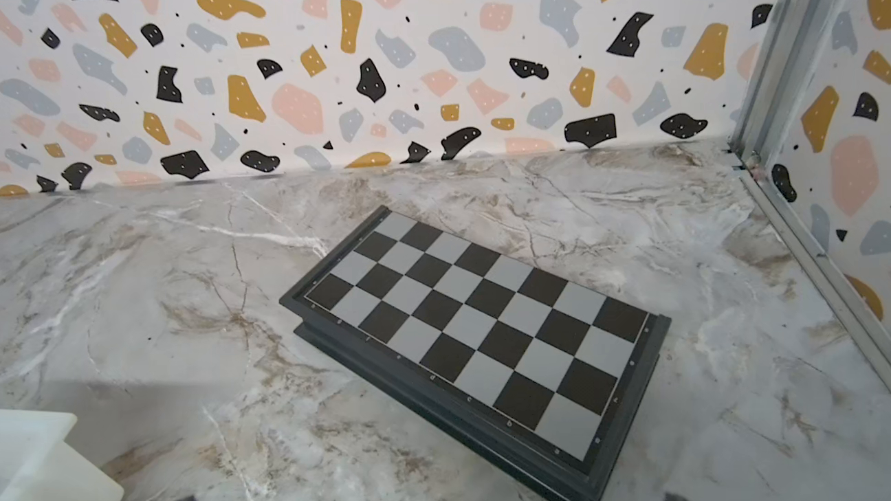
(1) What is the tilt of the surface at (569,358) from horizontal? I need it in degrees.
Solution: 1
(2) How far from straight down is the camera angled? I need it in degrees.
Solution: 48
